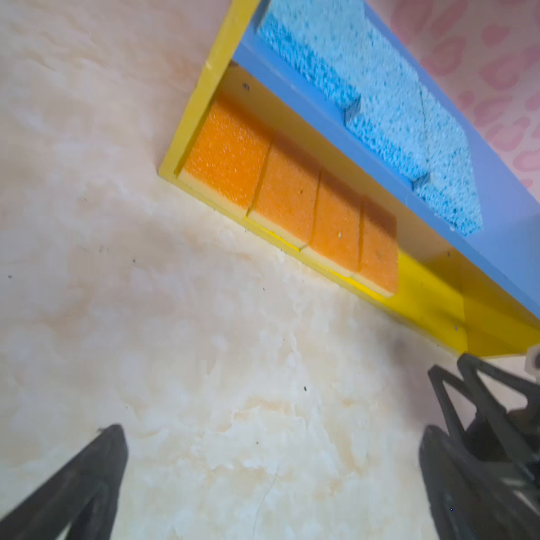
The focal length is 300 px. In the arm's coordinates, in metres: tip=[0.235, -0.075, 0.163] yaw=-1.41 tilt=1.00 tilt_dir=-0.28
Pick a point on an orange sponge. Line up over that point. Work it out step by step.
Orange sponge: at (226, 158)
Where the gripper would land: (144, 425)
Offset right in the picture ≈ 0.034 m
Offset up in the picture ≈ 0.213 m
Picture right, in the arm's axes = (cos(yaw), sin(yaw)) = (cos(-1.41), sin(-1.41)) = (0.160, -0.987)
Picture up, in the arm's axes = (-sin(yaw), cos(yaw)) = (0.987, 0.160)
Move = offset right · picture right + offset up · picture up = 0.034 · (0.160, -0.987) + 0.213 · (0.987, 0.160) = (0.216, 0.001) m
Target = tip + move = (0.235, -0.075) + (0.216, 0.001) = (0.451, -0.074) m
Distance to move = √(0.216² + 0.001²) = 0.216 m
Lined up before moving (within 0.02 m)? 0.216 ≥ 0.02, so no
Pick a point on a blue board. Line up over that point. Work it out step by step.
Blue board: at (514, 250)
Where the gripper would land: (144, 425)
Offset right in the picture ≈ 0.324 m
Offset up in the picture ≈ 0.152 m
Picture right, in the arm's axes = (cos(yaw), sin(yaw)) = (cos(-1.41), sin(-1.41)) = (0.160, -0.987)
Picture up, in the arm's axes = (-sin(yaw), cos(yaw)) = (0.987, 0.160)
Move = offset right · picture right + offset up · picture up = 0.324 · (0.160, -0.987) + 0.152 · (0.987, 0.160) = (0.202, -0.295) m
Target = tip + move = (0.235, -0.075) + (0.202, -0.295) = (0.437, -0.370) m
Distance to move = √(0.202² + (-0.295)²) = 0.358 m
Lined up before moving (within 0.02 m)? 0.358 ≥ 0.02, so no
